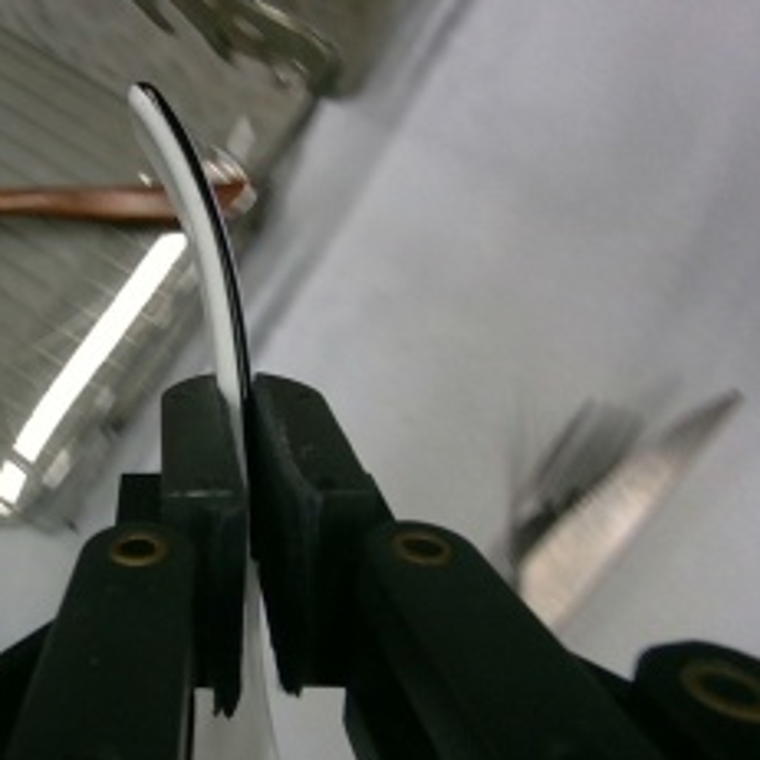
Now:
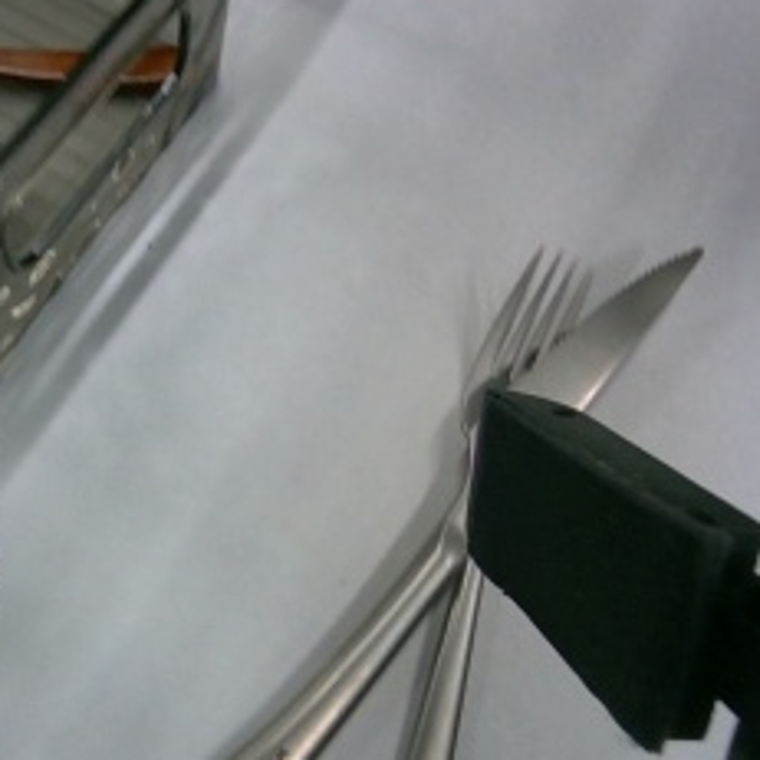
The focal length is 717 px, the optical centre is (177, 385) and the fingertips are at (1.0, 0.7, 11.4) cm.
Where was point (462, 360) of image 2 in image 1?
[509, 489]
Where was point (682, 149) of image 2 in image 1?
[724, 272]
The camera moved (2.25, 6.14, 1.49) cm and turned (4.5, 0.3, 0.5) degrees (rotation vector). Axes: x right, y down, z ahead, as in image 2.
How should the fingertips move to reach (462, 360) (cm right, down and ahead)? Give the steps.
Match in image 1: (509, 489)
Lens distortion: small
Corrected for the turn = (509, 489) rotated by (-4.5, -0.3, -0.5) degrees = (510, 544)
Parallax in y = 544 - 360 = 184 px
Pixels from centre = 544 - 385 = 159 px
Depth = (focal length · move down - pixels from centre · move ahead) / parallax = (717 · 6.14 - 159 · 1.49) / 184 = (4402.38 - 236.91) / 184 = 4165.47 / 184 = 22.6 cm
Right of the camera = (x - centre x) · depth / focal length = (462 - 177) · 22.6 / 717 = 9.0 cm
Down from the camera = (y - centre y) · depth / focal length = (360 - 385) · 22.6 / 717 = -0.8 cm
Offset = (right, down, depth) - fingertips = (9.0, -0.8, 22.6) - (1.0, 0.7, 11.4) = (8.0, -1.5, 11.2) cm
If I closed now, would that point be between the fingertips? no
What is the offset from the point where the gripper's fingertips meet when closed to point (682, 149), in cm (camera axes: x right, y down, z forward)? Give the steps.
Match in image 1: (724, 272)
Lens distortion: small
Corrected for the turn = (724, 272) rotated by (-4.5, -0.3, -0.5) degrees = (712, 325)
Parallax in y = 325 - 149 = 176 px
Pixels from centre = 325 - 385 = -60 px
Depth = (focal length · move down - pixels from centre · move ahead) / parallax = (717 · 6.14 - (-60) · 1.49) / 176 = (4402.38 - (-89.4)) / 176 = 4491.78 / 176 = 25.5 cm
Right of the camera ≈ 18.2 cm
Down from the camera ≈ -8.5 cm
Offset = (right, down, depth) - fingertips = (18.2, -8.5, 25.5) - (1.0, 0.7, 11.4) = (17.2, -9.2, 14.1) cm
If I closed now, would that point be between the fingertips? no
